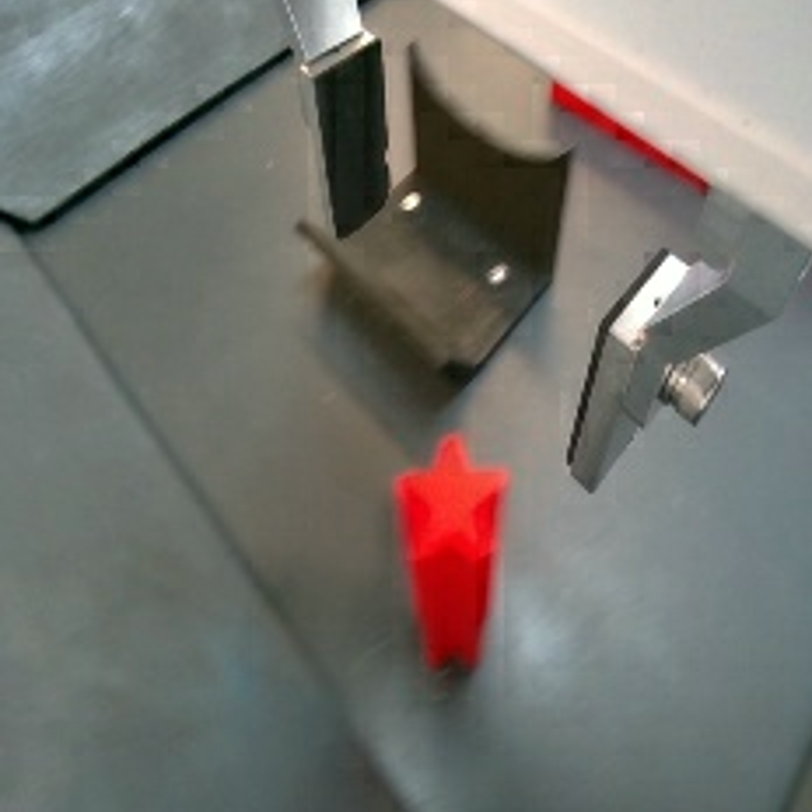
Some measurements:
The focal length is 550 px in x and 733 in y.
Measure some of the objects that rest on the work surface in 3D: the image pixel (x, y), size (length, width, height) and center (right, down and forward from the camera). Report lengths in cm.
- red plastic part: [449, 512], [3.5, 3.3, 10.1], [1.9, 5.2, 21.6] cm
- black curved metal bracket: [467, 243], [11.7, 10.7, 5.8], [1.5, -7.4, 32.8] cm

